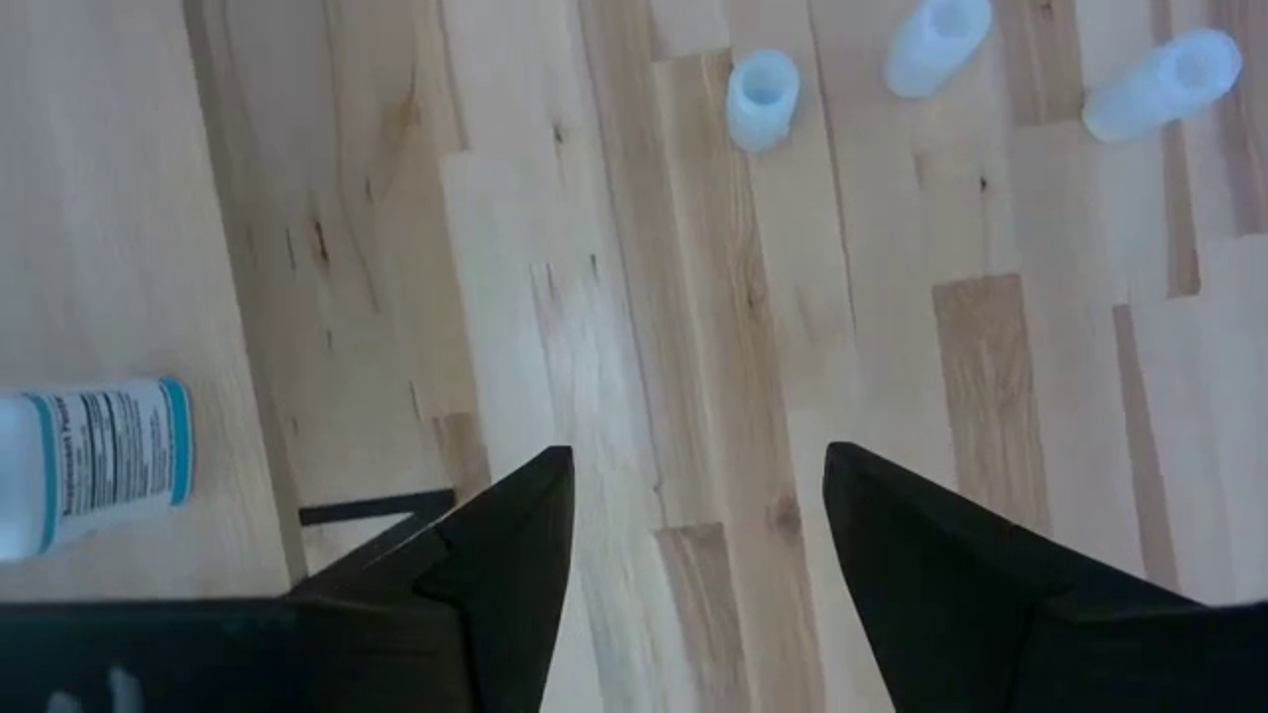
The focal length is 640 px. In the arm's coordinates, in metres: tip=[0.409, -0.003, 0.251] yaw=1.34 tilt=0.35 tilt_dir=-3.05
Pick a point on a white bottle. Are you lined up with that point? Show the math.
White bottle: at (94, 438)
Spot straight below the gripper: (714, 389)
Gap right in the picture ≈ -0.193 m
Gap up in the picture ≈ -0.004 m
Picture right, in the arm's axes = (cos(yaw), sin(yaw)) = (cos(1.34), sin(1.34)) = (0.229, 0.973)
Picture up, in the arm's axes = (-sin(yaw), cos(yaw)) = (-0.973, 0.229)
Move = gap right · picture right + gap up · picture up = -0.193 · (0.229, 0.973) + (-0.004) · (-0.973, 0.229) = (-0.040, -0.189) m
Goal = tip + move = (0.409, -0.003) + (-0.040, -0.189) = (0.369, -0.192) m
Distance to move = √((-0.040)² + (-0.189)²) = 0.193 m
Lined up (within 0.02 m)? 0.193 ≥ 0.02, so no
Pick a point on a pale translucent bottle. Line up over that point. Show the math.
Pale translucent bottle: at (763, 88)
Spot straight below the gripper: (714, 389)
Gap right in the picture ≈ 0.025 m
Gap up in the picture ≈ 0.144 m
Picture right, in the arm's axes = (cos(yaw), sin(yaw)) = (cos(1.34), sin(1.34)) = (0.229, 0.973)
Picture up, in the arm's axes = (-sin(yaw), cos(yaw)) = (-0.973, 0.229)
Move = gap right · picture right + gap up · picture up = 0.025 · (0.229, 0.973) + 0.144 · (-0.973, 0.229) = (-0.134, 0.057) m
Goal = tip + move = (0.409, -0.003) + (-0.134, 0.057) = (0.275, 0.054) m
Distance to move = √((-0.134)² + 0.057²) = 0.146 m
Lined up before moving (within 0.02 m)? 0.146 ≥ 0.02, so no
